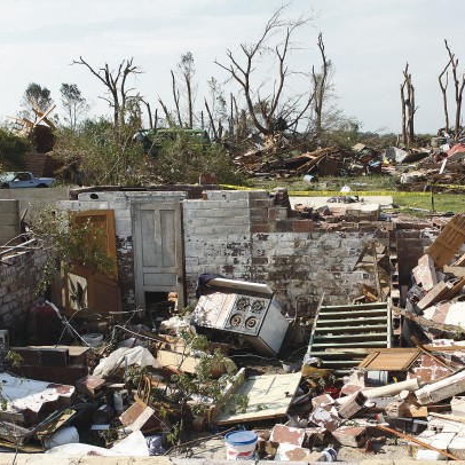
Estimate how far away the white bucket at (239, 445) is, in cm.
643.8
